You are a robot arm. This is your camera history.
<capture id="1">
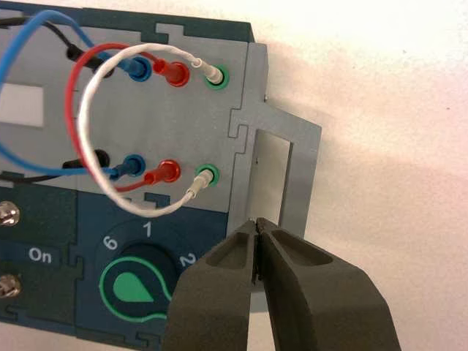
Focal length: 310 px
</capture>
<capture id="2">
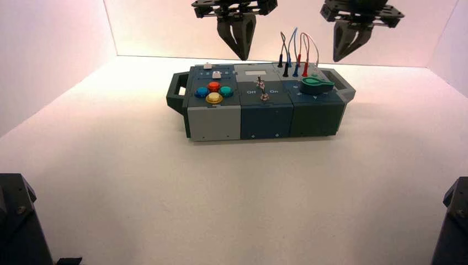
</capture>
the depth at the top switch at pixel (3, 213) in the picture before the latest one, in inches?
8.2
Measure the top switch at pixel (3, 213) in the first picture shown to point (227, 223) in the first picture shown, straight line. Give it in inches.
5.9
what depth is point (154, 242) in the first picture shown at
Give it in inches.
8.0
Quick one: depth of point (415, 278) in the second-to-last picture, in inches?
10.0
